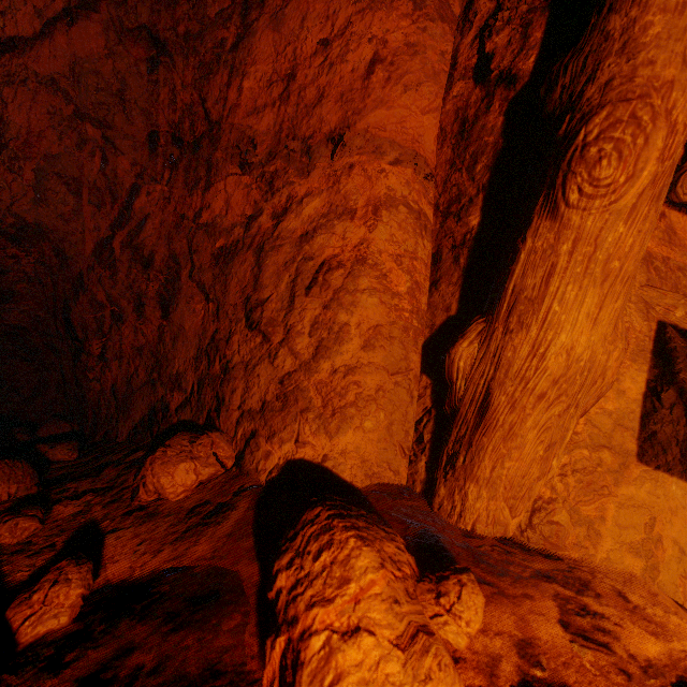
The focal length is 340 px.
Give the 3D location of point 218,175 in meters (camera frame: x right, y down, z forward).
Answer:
(-0.64, -0.86, 1.76)

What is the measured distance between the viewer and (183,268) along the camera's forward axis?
1871 millimetres

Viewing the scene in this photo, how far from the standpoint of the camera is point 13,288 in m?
2.49

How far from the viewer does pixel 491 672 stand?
60 centimetres

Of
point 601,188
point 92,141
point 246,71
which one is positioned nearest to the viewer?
point 601,188

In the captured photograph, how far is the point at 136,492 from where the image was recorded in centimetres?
121

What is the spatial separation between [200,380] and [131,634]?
1028 mm

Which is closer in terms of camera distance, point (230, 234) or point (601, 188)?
point (601, 188)

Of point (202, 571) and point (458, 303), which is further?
point (458, 303)

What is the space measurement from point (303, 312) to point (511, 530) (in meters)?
0.97

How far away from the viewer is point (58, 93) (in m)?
2.09

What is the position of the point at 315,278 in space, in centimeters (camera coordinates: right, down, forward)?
(-11, -26, 138)

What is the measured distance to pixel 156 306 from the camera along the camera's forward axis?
6.44 ft

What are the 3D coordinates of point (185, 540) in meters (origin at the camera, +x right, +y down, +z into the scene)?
(-0.49, 0.60, 1.05)

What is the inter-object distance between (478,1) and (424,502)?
1882 millimetres

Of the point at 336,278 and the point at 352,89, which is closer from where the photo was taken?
the point at 336,278

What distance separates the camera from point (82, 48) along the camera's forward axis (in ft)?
6.34

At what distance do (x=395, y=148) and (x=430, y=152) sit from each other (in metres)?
0.16

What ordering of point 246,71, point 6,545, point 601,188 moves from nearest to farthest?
point 601,188 → point 6,545 → point 246,71

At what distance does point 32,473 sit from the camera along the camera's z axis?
1527mm

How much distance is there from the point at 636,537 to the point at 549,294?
0.69 m

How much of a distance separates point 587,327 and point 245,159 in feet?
5.33

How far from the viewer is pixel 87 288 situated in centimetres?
219
